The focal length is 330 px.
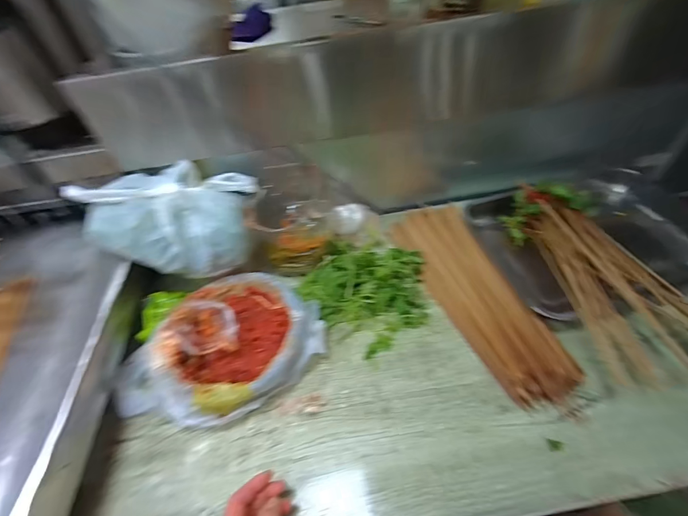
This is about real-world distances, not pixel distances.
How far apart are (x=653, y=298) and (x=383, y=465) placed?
44.8 cm

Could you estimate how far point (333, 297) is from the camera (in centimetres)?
56.6

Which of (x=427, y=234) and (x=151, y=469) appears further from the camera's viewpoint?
(x=427, y=234)

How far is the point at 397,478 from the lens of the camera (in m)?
0.417

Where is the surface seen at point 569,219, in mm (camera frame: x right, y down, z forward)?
(418, -71, 615)

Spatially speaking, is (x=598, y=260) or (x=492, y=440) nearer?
(x=492, y=440)

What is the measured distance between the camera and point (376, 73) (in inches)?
38.64

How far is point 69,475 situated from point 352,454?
33.0 centimetres

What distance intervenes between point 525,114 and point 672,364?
65.7 cm

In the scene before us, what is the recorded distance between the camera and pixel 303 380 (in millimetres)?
507

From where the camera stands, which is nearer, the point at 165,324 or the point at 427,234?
the point at 165,324

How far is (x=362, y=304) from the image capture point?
569mm

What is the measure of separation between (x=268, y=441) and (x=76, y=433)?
228mm

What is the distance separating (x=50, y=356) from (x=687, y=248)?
3.602 ft

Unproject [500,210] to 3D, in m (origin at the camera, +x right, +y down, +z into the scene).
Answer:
(0.335, -0.101, 0.711)

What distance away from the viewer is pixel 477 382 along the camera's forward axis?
18.84 inches

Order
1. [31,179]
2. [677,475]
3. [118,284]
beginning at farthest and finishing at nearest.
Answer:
1. [31,179]
2. [118,284]
3. [677,475]

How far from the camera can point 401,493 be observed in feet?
1.340

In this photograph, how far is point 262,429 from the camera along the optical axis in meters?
0.462

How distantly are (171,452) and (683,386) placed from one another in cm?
70.5

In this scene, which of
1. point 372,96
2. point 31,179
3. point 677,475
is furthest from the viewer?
point 372,96

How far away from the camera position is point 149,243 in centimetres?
51.1

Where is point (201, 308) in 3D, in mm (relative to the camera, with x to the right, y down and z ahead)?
(-226, 79, 526)
